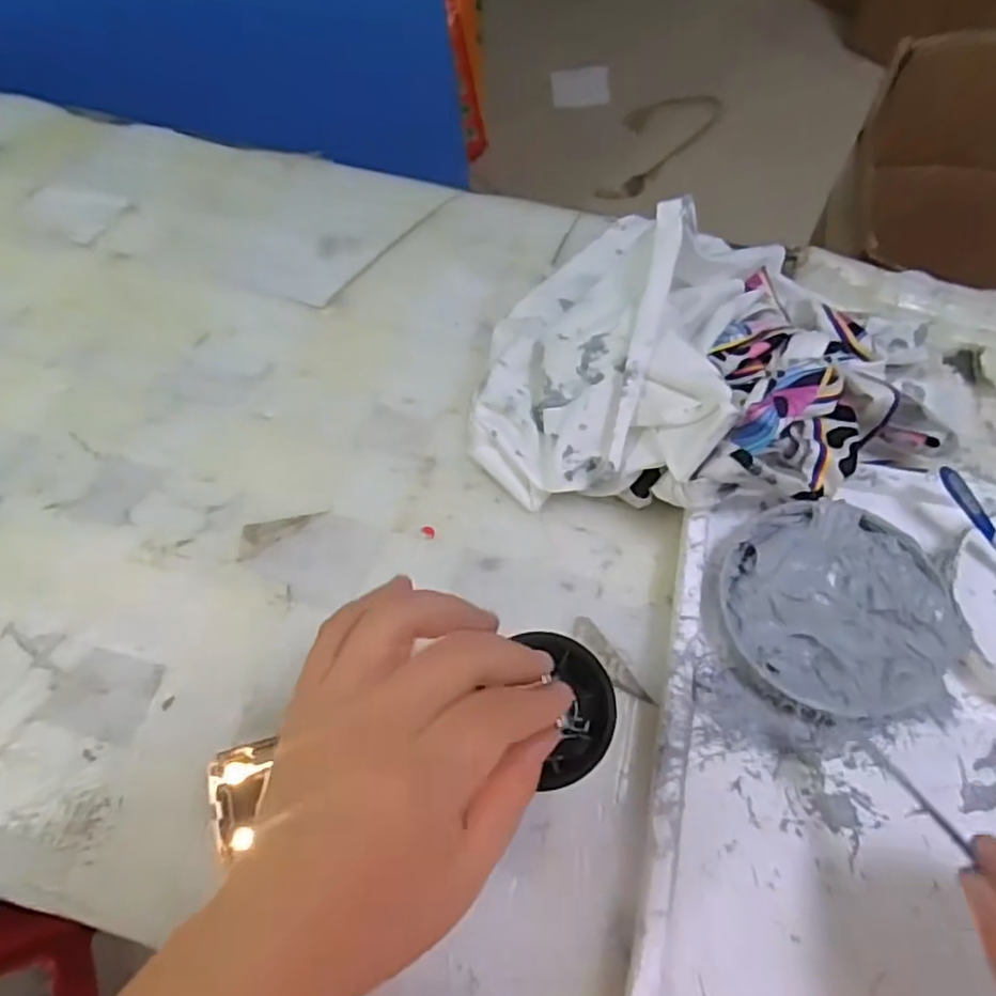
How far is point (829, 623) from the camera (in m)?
0.314
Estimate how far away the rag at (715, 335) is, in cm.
36.7
